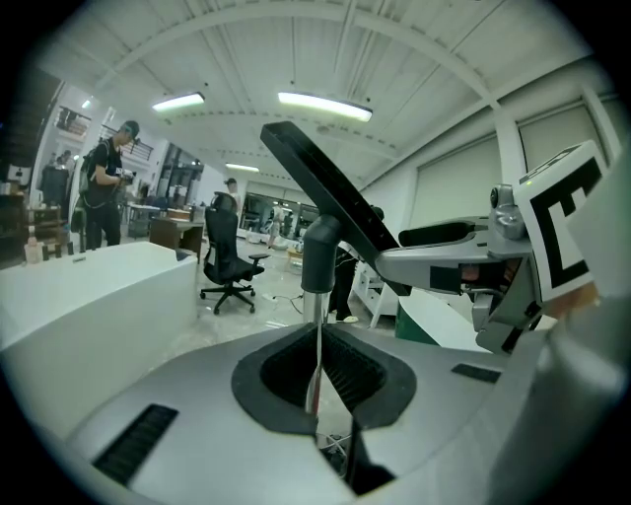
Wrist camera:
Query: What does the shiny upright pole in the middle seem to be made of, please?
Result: Metal
Query: Depth reading at point (x=331, y=213)? [metres] Answer in a sentence.
Result: Its depth is about 0.16m.
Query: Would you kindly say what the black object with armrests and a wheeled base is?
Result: An office chair
Query: Please identify which of the spot near (x=315, y=296) and point (x=210, y=182) is nearest the camera. Tell me briefly.
Result: Should be the spot near (x=315, y=296).
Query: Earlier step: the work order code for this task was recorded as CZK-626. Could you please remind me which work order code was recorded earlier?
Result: The work order code recorded earlier was CZK-626.
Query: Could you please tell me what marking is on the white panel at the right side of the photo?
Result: A blocky black-and-white marker pattern
